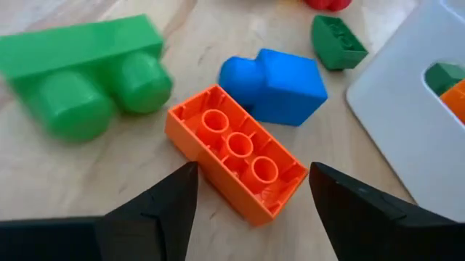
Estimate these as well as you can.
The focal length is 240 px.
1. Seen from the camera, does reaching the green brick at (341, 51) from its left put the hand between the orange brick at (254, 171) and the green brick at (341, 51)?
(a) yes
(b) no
a
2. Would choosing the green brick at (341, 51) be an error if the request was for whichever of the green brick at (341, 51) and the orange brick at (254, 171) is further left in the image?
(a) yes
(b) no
a
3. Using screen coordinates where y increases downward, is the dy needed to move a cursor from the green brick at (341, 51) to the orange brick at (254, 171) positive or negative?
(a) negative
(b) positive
b
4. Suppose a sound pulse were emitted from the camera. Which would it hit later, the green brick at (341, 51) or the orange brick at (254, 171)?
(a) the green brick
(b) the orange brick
a
